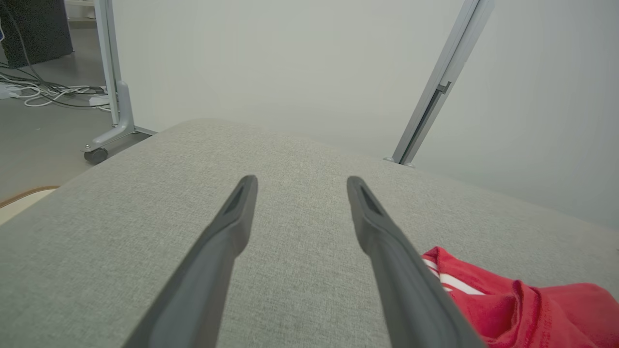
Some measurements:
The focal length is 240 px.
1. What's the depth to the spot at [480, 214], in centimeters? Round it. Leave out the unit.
35
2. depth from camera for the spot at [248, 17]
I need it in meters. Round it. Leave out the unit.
0.68
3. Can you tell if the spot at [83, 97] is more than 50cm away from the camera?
yep
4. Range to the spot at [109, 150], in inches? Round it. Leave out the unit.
36
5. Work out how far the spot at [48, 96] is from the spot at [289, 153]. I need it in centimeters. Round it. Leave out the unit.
162
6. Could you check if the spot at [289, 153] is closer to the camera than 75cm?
yep
